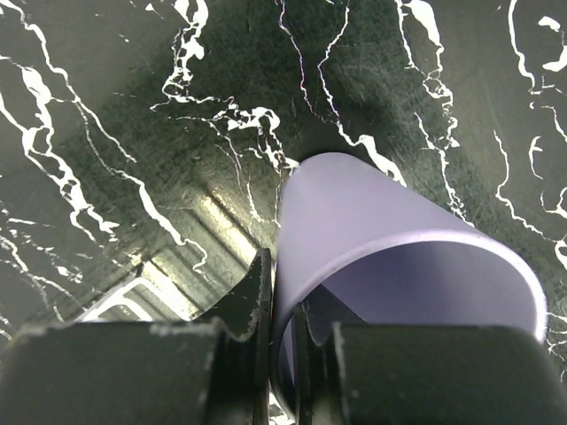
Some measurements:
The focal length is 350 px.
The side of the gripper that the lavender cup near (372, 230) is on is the right.
